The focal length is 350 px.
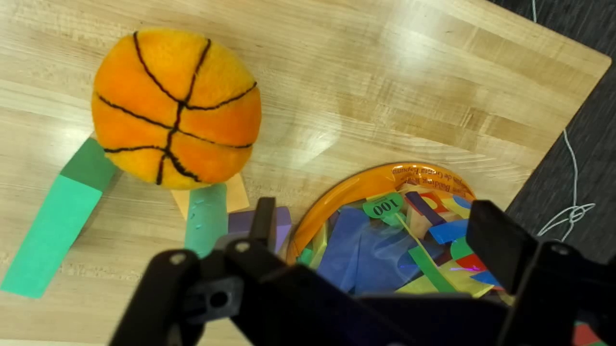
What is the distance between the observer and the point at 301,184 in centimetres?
43.1

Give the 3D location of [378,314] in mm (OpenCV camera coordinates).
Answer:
(16, 31, 79)

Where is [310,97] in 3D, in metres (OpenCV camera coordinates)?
(0.002, -0.081, 0.376)

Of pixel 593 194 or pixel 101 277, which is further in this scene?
pixel 593 194

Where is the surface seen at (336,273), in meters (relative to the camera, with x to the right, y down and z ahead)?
(0.030, 0.108, 0.380)

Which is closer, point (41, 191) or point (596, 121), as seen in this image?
point (41, 191)

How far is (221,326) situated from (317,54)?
0.422m

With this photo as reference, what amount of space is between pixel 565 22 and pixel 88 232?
69.90 inches

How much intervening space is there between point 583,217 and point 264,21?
2530 millimetres

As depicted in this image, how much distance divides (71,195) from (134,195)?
0.096 m

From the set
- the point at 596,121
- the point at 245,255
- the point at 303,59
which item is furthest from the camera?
the point at 596,121

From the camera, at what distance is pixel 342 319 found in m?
0.077

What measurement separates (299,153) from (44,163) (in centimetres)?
26.3

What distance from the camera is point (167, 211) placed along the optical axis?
0.415 metres

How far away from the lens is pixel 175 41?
0.256m

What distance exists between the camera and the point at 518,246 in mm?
124

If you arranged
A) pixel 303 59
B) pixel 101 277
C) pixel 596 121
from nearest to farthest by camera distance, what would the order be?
pixel 303 59 < pixel 101 277 < pixel 596 121

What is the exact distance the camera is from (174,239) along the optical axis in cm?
43.8

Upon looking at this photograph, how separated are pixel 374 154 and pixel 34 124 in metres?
0.354

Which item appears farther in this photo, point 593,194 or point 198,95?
point 593,194

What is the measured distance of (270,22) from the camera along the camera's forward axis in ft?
1.089

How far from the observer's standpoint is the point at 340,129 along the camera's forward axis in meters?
0.402

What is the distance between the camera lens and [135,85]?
0.250 metres
